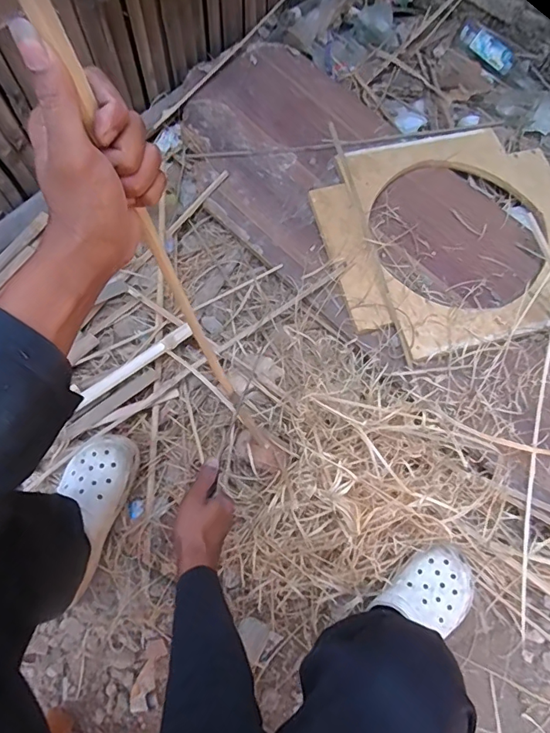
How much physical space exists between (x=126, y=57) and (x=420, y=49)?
26.26 inches

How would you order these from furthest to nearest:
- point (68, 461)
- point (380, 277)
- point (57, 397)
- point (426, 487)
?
point (380, 277) → point (68, 461) → point (426, 487) → point (57, 397)

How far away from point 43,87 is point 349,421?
51.9 centimetres

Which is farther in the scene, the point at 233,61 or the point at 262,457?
the point at 233,61

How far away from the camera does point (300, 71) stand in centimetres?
101.6

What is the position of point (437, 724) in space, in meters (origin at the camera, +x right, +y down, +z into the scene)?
(0.103, 0.226, 0.294)

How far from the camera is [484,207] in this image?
90.1cm

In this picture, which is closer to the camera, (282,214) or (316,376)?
(316,376)

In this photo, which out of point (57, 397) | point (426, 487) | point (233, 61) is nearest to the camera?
point (57, 397)

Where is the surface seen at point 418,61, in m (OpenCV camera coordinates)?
(0.329, -0.699, 1.069)

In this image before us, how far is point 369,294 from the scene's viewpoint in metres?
0.809

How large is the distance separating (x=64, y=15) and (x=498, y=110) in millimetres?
903

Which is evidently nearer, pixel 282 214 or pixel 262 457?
pixel 262 457

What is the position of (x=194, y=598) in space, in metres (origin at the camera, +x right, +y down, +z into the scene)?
(-0.079, 0.227, 0.456)

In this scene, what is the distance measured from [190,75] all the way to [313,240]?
1.544ft

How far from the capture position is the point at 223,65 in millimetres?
1003

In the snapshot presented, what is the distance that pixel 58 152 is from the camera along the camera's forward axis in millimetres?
248

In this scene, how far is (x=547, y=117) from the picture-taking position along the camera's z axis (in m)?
1.015

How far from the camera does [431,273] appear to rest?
84.3 cm

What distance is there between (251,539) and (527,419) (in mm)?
464

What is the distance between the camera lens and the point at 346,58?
1076mm

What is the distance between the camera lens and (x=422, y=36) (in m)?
1.078

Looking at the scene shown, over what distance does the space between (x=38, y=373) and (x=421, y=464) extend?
0.553m
